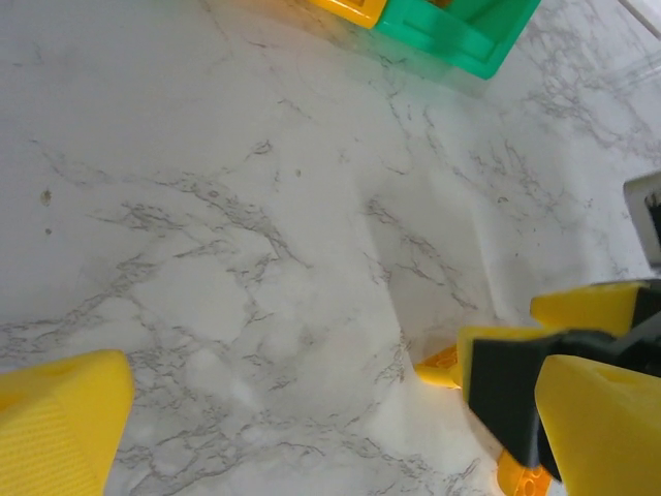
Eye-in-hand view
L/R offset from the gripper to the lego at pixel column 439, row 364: Right by 0.071 metres
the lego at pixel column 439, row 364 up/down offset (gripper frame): Down by 0.129 metres
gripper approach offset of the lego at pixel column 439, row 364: 0.129 metres
